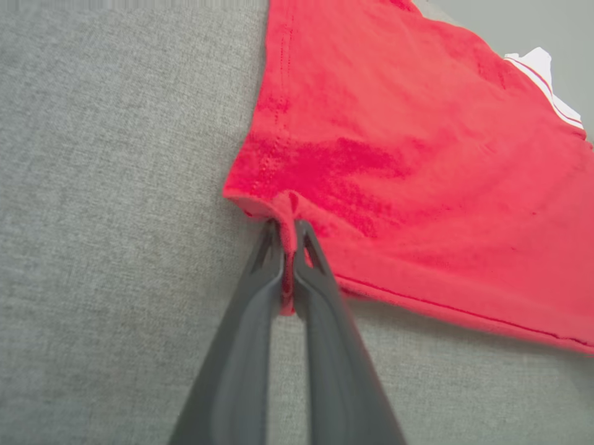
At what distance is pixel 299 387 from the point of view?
13.1cm

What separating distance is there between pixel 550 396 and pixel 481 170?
167mm

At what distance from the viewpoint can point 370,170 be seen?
17.6 centimetres

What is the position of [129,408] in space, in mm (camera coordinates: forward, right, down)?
(103, -60, 66)

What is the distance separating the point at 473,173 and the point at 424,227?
0.249 feet

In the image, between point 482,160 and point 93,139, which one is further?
point 482,160

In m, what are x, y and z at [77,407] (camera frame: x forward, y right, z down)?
(0.096, -0.074, 0.063)

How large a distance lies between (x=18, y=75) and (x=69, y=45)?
0.025 metres

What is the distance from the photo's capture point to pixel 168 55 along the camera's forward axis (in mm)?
137

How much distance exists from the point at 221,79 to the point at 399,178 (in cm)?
11.7

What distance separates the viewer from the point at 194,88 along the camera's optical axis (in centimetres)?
13.9

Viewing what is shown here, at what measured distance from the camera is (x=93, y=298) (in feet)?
0.335

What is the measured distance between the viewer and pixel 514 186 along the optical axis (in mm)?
250

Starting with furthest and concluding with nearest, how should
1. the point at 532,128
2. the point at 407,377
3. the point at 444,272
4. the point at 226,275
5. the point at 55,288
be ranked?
the point at 532,128, the point at 444,272, the point at 407,377, the point at 226,275, the point at 55,288

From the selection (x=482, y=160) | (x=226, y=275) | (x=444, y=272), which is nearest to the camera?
(x=226, y=275)

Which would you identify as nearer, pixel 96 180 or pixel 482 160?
pixel 96 180

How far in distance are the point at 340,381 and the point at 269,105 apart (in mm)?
135

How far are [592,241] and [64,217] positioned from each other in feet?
1.341

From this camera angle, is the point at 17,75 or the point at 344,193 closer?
the point at 17,75

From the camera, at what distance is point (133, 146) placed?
4.67 inches

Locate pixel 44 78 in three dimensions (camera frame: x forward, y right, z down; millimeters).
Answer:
(109, -101, -58)

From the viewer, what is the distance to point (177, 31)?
144mm

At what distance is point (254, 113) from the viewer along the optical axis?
14.8 cm
